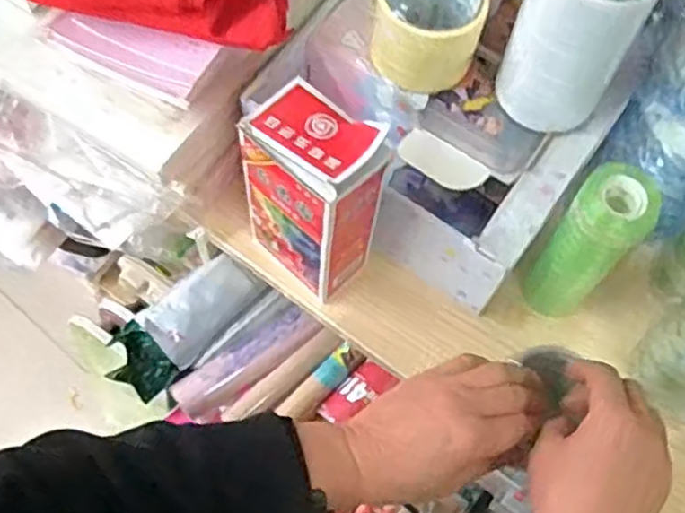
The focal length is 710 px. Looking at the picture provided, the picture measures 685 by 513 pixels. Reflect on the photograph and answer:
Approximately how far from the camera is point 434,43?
0.590 metres

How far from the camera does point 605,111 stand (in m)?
0.632

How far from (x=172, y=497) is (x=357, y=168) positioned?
0.802 feet

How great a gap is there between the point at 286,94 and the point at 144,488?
284mm

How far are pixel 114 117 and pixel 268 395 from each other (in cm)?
37.8

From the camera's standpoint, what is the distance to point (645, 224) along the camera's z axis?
1.706 ft

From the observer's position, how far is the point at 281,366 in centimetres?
83.9

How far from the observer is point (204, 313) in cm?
83.3

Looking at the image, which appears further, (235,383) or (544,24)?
(235,383)

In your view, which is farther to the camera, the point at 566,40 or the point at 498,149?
the point at 498,149

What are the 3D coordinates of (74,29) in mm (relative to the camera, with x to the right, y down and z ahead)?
(-222, -187, 592)

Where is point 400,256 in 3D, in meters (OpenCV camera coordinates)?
(0.052, 0.000, 0.634)

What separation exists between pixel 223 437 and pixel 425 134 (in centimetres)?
32.8

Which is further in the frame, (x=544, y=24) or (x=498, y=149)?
(x=498, y=149)

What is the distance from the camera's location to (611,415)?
1.541 feet

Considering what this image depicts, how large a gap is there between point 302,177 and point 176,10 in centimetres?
18.8

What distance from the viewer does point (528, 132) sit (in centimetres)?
62.2

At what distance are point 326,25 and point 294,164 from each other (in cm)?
22.7

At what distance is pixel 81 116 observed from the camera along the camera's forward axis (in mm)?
609

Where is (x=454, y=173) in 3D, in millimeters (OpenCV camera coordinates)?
(101, -74, 642)

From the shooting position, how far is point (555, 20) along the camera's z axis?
1.792 feet

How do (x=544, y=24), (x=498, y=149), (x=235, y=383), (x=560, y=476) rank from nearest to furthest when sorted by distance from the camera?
(x=560, y=476) < (x=544, y=24) < (x=498, y=149) < (x=235, y=383)

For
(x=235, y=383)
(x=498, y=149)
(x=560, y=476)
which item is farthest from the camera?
(x=235, y=383)
